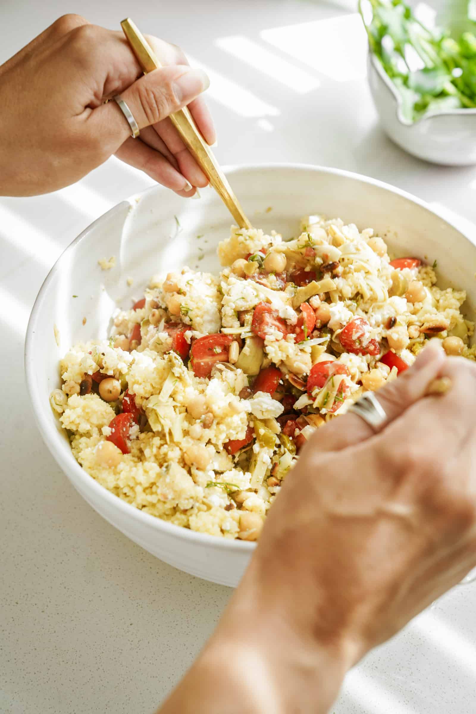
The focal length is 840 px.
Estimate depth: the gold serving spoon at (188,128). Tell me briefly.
The z-distance from the camera to the gold serving spoon at (188,128) is 49.5 centimetres.
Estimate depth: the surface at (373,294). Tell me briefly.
The z-distance from the camera to the surface at (373,294) is 49.0 centimetres.
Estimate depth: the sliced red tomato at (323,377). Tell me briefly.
The z-distance from the camera to the sliced red tomato at (323,377) is 45.6 centimetres.
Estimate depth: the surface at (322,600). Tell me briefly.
The z-distance from the camera to the surface at (322,600) is 32.4 centimetres.
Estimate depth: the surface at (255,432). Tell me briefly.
The z-distance from the camera to the surface at (255,432) is 45.9 centimetres.
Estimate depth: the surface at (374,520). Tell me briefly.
The z-distance from the camera to the surface at (374,520) is 32.7 centimetres.
